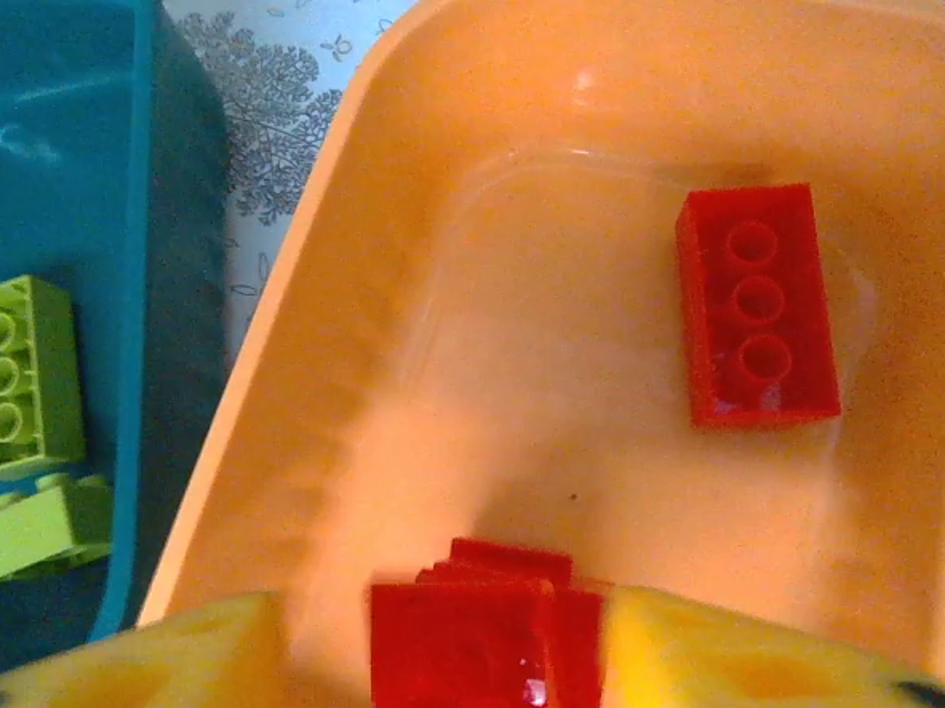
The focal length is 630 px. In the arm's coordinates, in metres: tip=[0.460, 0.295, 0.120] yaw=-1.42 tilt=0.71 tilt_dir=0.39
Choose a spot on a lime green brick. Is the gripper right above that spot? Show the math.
Lime green brick: at (15, 358)
Going straight down, the gripper lands at: (469, 604)
Gap right in the image ≈ -0.159 m
Gap up in the image ≈ 0.073 m
Image right, in the arm's axes = (cos(yaw), sin(yaw)) = (cos(-1.42), sin(-1.42)) = (0.150, -0.989)
Image up, in the arm's axes = (-sin(yaw), cos(yaw)) = (0.989, 0.150)
Move = gap right × image right + gap up × image up = -0.159 × (0.150, -0.989) + 0.073 × (0.989, 0.150) = (0.048, 0.168) m
New position = tip + move = (0.460, 0.295) + (0.048, 0.168) = (0.508, 0.463) m
Distance to move = √(0.048² + 0.168²) = 0.175 m
Lined up (within 0.02 m)? 0.175 ≥ 0.02, so no
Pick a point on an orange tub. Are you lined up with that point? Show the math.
Orange tub: at (459, 368)
Going straight down, the gripper lands at: (469, 604)
Gap right in the image ≈ -0.011 m
Gap up in the image ≈ 0.064 m
Image right, in the arm's axes = (cos(yaw), sin(yaw)) = (cos(-1.42), sin(-1.42)) = (0.150, -0.989)
Image up, in the arm's axes = (-sin(yaw), cos(yaw)) = (0.989, 0.150)
Move = gap right × image right + gap up × image up = -0.011 × (0.150, -0.989) + 0.064 × (0.989, 0.150) = (0.062, 0.020) m
New position = tip + move = (0.460, 0.295) + (0.062, 0.020) = (0.522, 0.315) m
Distance to move = √(0.062² + 0.020²) = 0.065 m
Lined up (within 0.02 m)? 0.065 ≥ 0.02, so no
